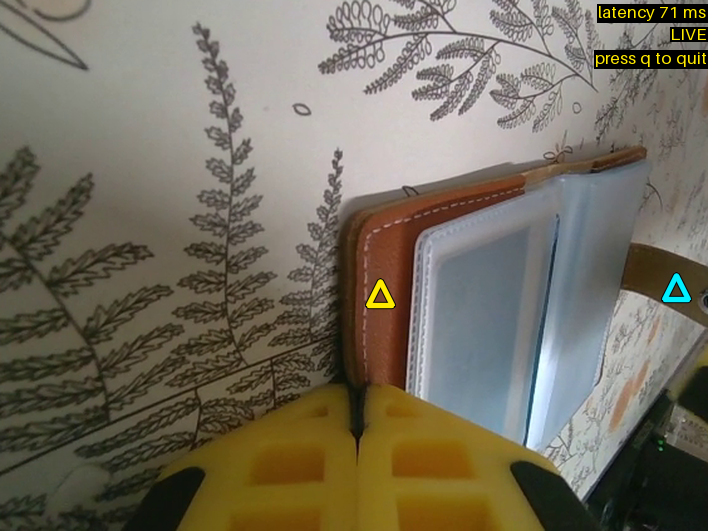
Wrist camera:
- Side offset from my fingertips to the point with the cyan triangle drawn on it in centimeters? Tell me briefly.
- Around 12.6 centimeters right.
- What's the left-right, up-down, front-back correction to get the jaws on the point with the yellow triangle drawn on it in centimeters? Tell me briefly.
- 0.4 centimeters right, 2.4 centimeters up and 0.4 centimeters forward, gripper frame.
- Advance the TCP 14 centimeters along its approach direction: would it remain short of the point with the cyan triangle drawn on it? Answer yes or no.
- no
